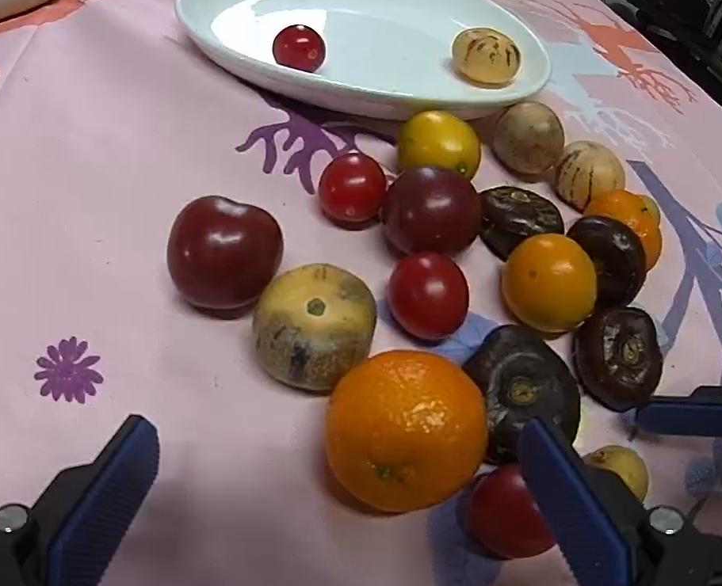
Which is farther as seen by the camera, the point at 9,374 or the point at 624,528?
the point at 9,374

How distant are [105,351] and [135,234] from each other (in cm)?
5.4

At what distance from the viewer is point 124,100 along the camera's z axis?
0.751 ft

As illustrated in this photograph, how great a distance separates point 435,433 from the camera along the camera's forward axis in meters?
0.117

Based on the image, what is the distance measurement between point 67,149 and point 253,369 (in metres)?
0.150

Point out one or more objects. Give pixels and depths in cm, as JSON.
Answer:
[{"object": "white oval dish", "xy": [211, 11], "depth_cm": 28.1}, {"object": "dull yellow-brown fruit", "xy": [315, 325], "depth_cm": 14.4}, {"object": "dark red plum", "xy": [223, 250], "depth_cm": 15.0}, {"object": "small red tomato", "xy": [297, 46], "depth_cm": 24.0}]

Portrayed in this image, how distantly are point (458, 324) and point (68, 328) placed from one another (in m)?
0.140

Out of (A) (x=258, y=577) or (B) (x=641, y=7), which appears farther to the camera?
(B) (x=641, y=7)

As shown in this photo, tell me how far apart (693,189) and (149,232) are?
355mm

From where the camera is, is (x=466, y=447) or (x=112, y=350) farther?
(x=112, y=350)

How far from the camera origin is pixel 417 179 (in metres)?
0.185

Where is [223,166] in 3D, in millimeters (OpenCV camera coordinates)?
(-63, -58, 213)

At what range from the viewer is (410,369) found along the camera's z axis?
0.127 m

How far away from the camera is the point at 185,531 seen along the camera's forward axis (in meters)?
0.123

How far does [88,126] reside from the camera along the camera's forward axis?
0.696 feet

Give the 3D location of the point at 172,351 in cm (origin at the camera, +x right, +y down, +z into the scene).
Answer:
(-6.4, 2.0, 15.7)

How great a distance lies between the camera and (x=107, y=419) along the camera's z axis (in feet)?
0.448

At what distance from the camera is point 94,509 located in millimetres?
76
